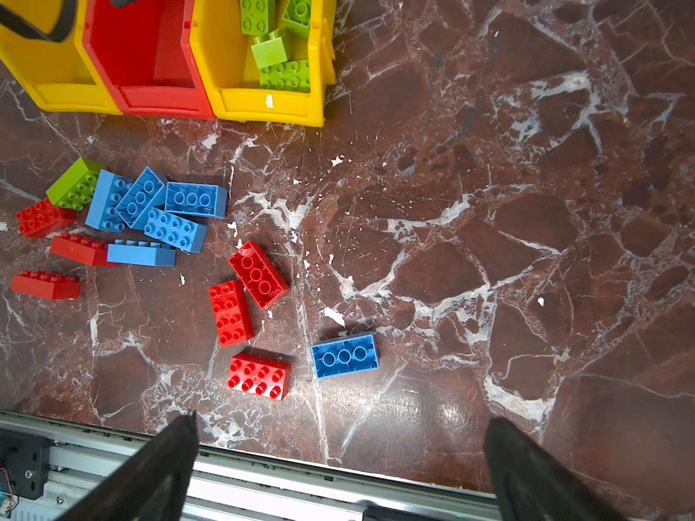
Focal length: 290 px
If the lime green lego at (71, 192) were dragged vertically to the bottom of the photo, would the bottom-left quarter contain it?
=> yes
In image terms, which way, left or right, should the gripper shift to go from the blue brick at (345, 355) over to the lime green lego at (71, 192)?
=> left
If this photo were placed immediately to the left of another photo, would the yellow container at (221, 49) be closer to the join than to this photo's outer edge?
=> no
